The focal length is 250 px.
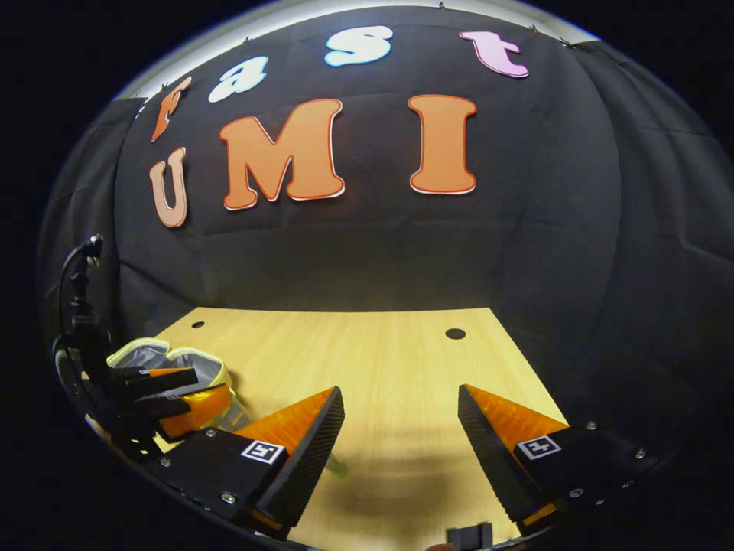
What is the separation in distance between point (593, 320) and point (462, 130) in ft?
2.183

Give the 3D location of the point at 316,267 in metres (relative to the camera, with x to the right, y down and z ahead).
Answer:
(-0.140, -0.026, 0.677)

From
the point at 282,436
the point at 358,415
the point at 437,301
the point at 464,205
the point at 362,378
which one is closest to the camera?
the point at 282,436

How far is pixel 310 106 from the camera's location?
45.7 cm

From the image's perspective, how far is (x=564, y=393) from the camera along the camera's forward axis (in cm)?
51.8

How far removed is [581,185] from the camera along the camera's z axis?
0.401 meters

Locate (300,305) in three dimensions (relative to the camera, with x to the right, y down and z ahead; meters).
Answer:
(-0.213, 0.106, 0.752)

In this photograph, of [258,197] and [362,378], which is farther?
[258,197]

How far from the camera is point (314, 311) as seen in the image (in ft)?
2.490

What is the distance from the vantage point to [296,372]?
0.479 meters

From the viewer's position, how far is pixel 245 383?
43.9cm

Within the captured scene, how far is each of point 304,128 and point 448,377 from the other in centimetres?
71.5

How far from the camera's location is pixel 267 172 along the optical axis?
548mm

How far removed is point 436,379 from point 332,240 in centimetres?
45.3

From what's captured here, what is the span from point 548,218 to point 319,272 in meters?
0.671

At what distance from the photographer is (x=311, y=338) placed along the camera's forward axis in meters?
0.611

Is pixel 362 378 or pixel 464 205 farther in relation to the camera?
pixel 464 205

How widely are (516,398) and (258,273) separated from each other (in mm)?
755

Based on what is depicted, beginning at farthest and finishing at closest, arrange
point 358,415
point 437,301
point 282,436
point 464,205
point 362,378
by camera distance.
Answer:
1. point 437,301
2. point 464,205
3. point 362,378
4. point 358,415
5. point 282,436

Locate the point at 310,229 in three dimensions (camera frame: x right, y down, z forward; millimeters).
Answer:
(-148, -137, 622)

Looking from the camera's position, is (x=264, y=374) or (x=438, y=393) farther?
(x=264, y=374)

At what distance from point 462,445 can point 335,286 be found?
556mm

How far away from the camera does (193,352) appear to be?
0.436m
